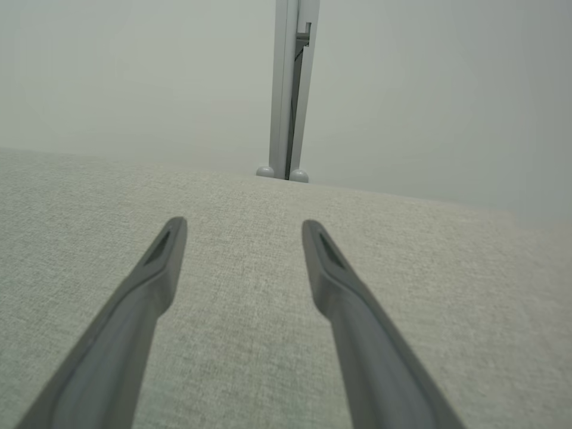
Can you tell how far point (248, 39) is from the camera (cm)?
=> 47.9 centimeters
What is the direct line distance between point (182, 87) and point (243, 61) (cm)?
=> 13.3 centimeters
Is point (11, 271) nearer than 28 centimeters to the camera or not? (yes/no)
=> yes
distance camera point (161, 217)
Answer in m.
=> 0.222 meters
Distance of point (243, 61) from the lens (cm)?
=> 49.9 centimeters
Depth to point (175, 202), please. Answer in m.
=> 0.246 meters
